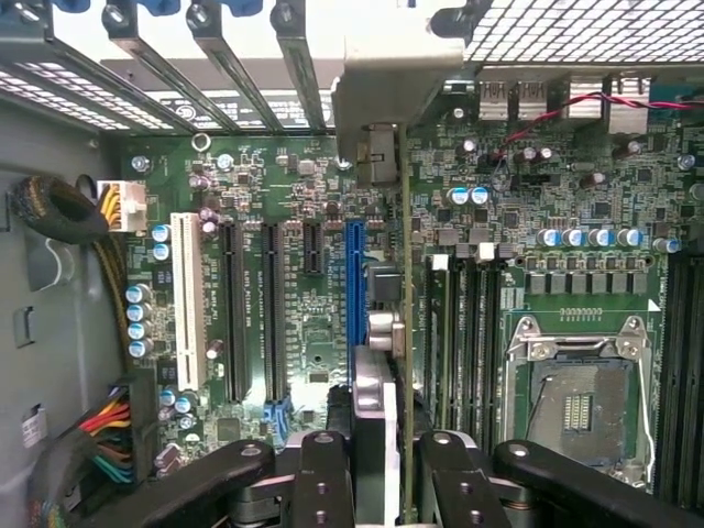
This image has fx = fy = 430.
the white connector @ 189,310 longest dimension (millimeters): 84
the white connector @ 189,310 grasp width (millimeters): 13
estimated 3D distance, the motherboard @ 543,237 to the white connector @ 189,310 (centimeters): 17.3
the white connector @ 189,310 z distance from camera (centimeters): 20.5
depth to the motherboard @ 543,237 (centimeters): 20.8
